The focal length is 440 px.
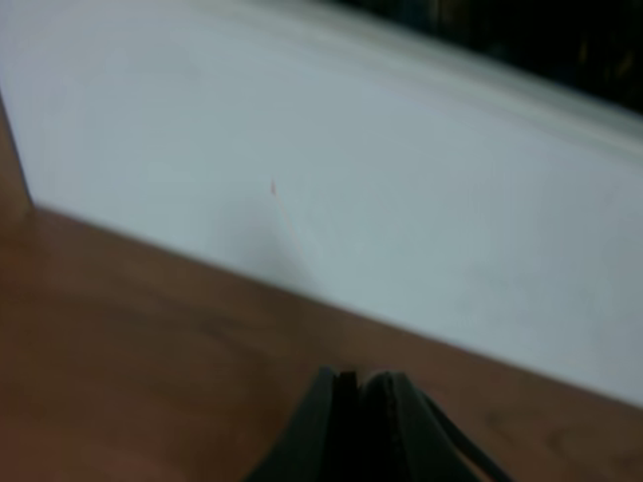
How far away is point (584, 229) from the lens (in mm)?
467

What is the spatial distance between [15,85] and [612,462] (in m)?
0.91

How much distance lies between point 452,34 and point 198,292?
1.515 feet

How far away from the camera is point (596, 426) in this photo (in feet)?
1.92

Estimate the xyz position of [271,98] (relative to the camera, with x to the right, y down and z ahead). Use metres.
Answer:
(-0.053, -0.154, 0.476)

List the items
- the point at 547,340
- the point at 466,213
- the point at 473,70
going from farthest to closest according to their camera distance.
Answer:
the point at 547,340, the point at 466,213, the point at 473,70

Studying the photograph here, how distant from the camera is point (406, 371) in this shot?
59.4cm

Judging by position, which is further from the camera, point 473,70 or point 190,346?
point 190,346

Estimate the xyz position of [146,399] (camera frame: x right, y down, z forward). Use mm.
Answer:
(-194, 178, 505)

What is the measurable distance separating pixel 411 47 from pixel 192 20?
8.71 inches

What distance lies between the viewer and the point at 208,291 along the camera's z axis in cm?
63.0

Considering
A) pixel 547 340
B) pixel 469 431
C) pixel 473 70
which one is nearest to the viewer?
pixel 473 70

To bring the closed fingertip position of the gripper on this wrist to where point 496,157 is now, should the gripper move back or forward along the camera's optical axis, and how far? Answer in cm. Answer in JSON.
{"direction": "forward", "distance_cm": 35.0}

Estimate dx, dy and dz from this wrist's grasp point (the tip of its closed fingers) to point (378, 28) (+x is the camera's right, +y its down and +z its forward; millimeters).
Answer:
(47, -241, 325)

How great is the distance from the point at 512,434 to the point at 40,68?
29.05 inches

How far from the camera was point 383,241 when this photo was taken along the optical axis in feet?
1.83

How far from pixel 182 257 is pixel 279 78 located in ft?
1.06

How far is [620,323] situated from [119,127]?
27.06 inches

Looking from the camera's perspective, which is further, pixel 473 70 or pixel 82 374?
pixel 82 374

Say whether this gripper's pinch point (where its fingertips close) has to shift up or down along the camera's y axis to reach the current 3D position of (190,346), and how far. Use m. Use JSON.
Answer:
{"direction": "down", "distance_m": 0.098}

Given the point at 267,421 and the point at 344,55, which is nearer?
the point at 344,55

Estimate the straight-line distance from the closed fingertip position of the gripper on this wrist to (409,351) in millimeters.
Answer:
554

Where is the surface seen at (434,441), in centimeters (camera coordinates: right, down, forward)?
(1.7, 2.9, 6.2)

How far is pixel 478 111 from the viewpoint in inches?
16.59

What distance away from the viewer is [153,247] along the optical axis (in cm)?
66.9

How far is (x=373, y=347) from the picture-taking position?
613 mm

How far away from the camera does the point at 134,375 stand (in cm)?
52.3
